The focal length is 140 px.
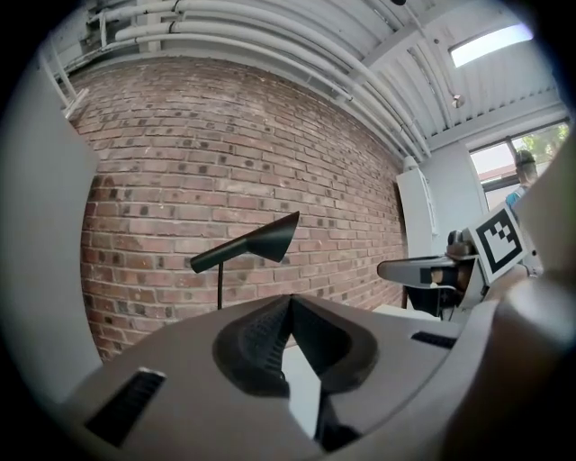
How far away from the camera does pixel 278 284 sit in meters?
0.54

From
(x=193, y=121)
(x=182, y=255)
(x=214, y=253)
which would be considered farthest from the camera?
(x=193, y=121)

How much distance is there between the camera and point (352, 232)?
799 mm

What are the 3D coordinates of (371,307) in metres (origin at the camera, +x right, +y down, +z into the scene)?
(0.600, 0.565, 0.826)

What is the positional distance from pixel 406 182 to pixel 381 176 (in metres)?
0.35

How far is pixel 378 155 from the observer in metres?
1.24

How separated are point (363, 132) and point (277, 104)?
103.3cm

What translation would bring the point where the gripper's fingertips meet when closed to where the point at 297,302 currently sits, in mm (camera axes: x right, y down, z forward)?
(-2, 1, -15)

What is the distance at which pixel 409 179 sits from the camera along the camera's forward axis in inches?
44.60

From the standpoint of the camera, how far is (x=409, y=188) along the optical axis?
3.708 ft

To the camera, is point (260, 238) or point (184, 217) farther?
point (184, 217)

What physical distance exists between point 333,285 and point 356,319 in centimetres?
68.8

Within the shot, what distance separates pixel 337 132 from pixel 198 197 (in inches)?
42.66

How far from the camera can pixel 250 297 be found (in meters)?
0.48

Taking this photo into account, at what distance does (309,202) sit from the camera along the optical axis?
0.67 m

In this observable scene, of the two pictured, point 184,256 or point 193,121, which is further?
point 193,121

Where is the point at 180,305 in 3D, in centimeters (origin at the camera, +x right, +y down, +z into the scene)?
(-37.3, 26.0, 35.8)

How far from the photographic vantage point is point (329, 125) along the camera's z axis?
0.88 metres

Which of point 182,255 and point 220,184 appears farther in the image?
point 220,184

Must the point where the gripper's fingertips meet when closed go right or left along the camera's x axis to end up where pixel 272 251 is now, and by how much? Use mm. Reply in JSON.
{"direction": "left", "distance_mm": 48}

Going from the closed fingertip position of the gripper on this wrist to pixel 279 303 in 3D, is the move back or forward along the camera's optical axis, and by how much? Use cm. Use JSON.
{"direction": "back", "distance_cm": 1.9}

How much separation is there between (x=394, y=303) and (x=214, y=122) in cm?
189.9

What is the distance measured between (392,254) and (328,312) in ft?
4.49

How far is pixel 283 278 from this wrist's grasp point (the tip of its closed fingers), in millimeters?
466

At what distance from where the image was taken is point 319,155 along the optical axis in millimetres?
755

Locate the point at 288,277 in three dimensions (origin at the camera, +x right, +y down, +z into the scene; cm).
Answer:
(-0.2, 20.3, 56.1)

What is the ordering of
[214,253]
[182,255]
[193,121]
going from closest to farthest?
[214,253], [182,255], [193,121]
